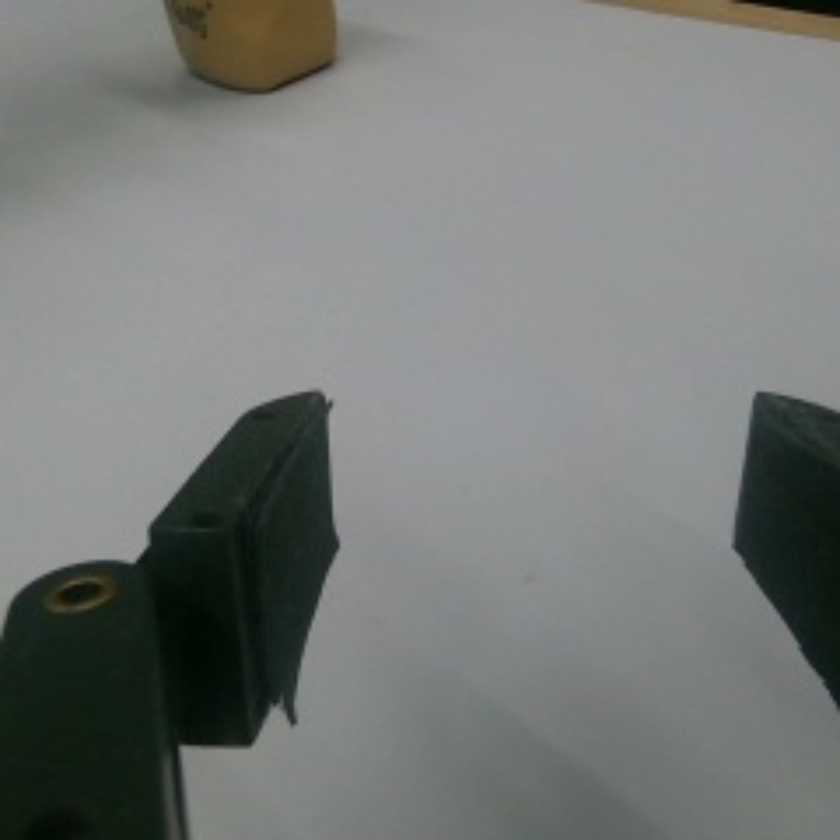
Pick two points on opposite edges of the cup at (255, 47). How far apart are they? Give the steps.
True span ≈ 7.3 cm
Opposite edges: (180, 47), (334, 47)
Span in the image = 334 − 180 = 154 px
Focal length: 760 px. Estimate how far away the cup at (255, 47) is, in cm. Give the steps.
Depth = focal length × true span ÷ span in the image = 760 × 7.3 ÷ 154 = 36.0 cm
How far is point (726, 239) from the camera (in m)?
0.25
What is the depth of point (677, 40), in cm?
37.0
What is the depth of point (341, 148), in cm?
31.3
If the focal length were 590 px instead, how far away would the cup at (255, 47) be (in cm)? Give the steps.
Depth = focal length × true span ÷ span in the image = 590 × 7.3 ÷ 154 = 28.0 cm
